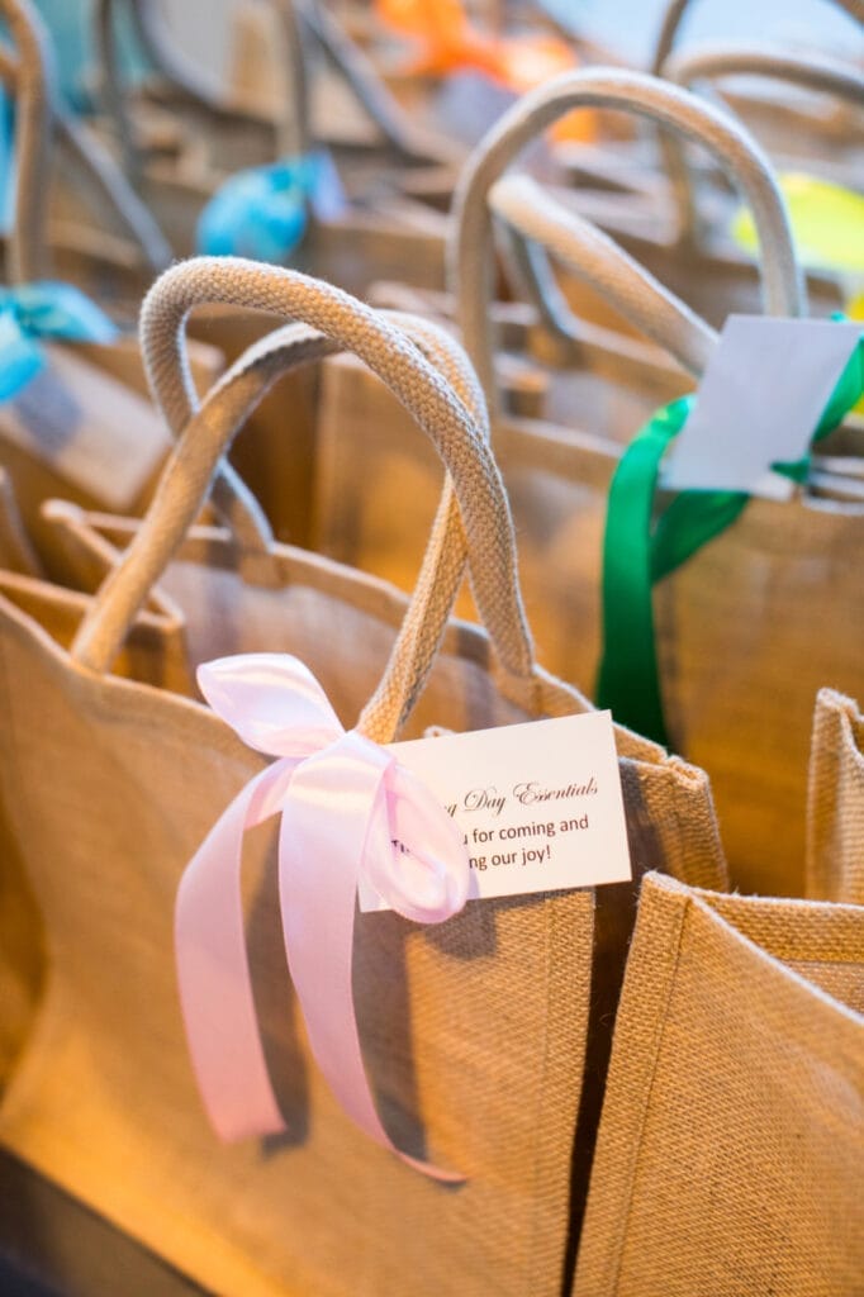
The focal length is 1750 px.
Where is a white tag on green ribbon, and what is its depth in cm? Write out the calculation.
Position in the image: (758, 403)
Endpoints: (696, 489), (822, 321)
Apparent size = √((822 - 696)² + (489 - 321)²) = 210 px
True size ≈ 7.5 cm
Depth = focal length · true size / apparent size = 1750 · 7.5 / 210 = 62.5 cm
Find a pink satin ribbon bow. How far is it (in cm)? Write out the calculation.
Position in the image: (316, 887)
Endpoints: (276, 1129), (308, 669)
Apparent size = √((308 - 276)² + (1129 - 669)²) = 461 px
True size ≈ 14.0 cm
Depth = focal length · true size / apparent size = 1750 · 14.0 / 461 = 53.1 cm
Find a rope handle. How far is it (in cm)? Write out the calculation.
Position in the image: (232, 411)
Endpoints: (147, 302), (532, 651)
Apparent size = √((532 - 147)² + (651 - 302)²) = 520 px
True size ≈ 15.6 cm
Depth = focal length · true size / apparent size = 1750 · 15.6 / 520 = 52.5 cm
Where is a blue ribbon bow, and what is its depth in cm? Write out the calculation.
Position in the image: (261, 210)
Endpoints: (202, 252), (322, 167)
Apparent size = √((322 - 202)² + (252 - 167)²) = 147 px
True size ≈ 7.1 cm
Depth = focal length · true size / apparent size = 1750 · 7.1 / 147 = 84.5 cm
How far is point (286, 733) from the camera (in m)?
0.527
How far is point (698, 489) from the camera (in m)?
0.632
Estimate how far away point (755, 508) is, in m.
0.632
